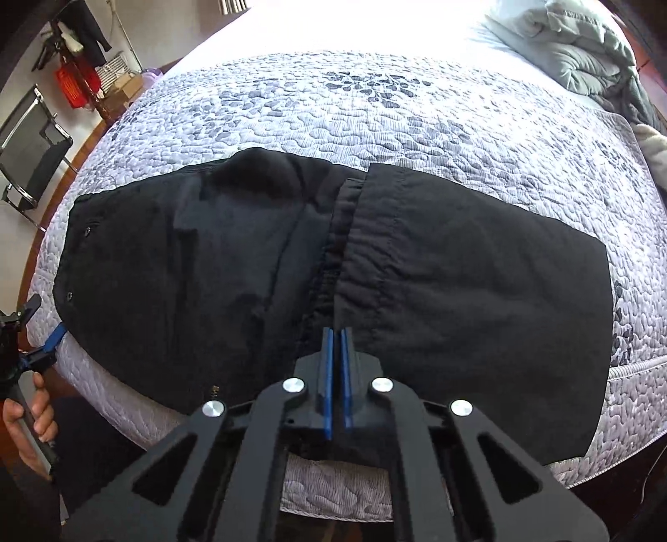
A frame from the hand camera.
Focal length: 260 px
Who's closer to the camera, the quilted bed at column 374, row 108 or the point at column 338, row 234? the point at column 338, row 234
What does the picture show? A gripper with blue-lined jaws reaches over a black garment spread on a quilted bed, with a hand holding another gripper at the left.
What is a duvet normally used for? Keeping warm in bed
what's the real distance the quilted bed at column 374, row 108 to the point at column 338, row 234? approx. 10.1 inches
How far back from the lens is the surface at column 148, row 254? approx. 6.9 inches
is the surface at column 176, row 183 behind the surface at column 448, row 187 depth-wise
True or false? true
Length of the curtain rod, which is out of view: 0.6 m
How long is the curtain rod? 0.6 m
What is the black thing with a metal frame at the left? It is a chair.
